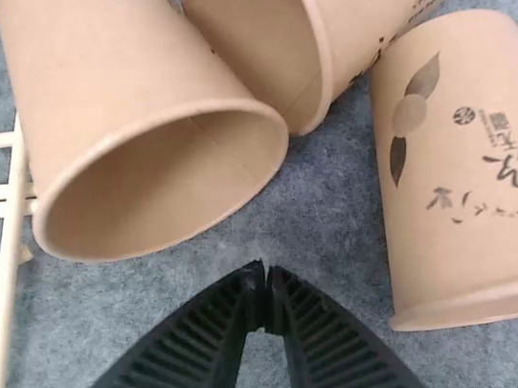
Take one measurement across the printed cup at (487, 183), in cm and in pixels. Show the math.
Actual span ≈ 10.0 cm
Endpoints: (472, 9), (500, 320)
Apparent span = √((500 - 472)² + (320 - 9)²) = 312 px
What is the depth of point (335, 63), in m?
0.12
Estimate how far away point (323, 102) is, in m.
0.13
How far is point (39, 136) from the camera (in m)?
0.10
